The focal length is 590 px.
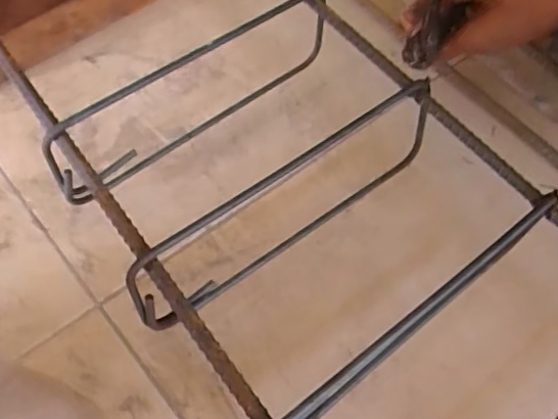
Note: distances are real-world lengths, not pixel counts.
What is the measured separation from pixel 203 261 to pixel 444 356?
0.23m

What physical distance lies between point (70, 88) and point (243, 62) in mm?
200

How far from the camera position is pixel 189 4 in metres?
0.73

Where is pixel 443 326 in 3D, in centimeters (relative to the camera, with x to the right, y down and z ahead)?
(14.8, 10.6, 53.2)

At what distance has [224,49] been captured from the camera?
0.70 m

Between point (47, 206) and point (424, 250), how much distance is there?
0.36 metres

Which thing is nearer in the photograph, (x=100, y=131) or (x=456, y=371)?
(x=456, y=371)

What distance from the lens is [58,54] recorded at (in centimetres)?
66.8

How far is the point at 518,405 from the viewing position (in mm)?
501

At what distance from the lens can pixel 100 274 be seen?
21.06 inches

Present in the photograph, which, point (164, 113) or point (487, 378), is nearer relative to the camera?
point (487, 378)

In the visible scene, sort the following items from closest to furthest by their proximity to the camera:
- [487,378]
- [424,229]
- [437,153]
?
[487,378] → [424,229] → [437,153]

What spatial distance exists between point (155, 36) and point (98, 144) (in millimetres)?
169

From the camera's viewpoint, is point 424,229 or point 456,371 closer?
point 456,371

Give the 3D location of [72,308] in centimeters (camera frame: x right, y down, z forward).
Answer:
(-18.3, 8.7, 52.0)

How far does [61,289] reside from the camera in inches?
20.79

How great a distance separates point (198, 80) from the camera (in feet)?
2.20

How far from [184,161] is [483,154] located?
295 mm

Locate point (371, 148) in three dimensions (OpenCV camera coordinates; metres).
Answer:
(0.101, -0.066, 0.640)

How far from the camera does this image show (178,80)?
2.180 feet

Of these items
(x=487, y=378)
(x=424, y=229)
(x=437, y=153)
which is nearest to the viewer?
(x=487, y=378)

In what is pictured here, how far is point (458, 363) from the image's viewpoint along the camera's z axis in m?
0.52

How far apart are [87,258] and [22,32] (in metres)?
0.26
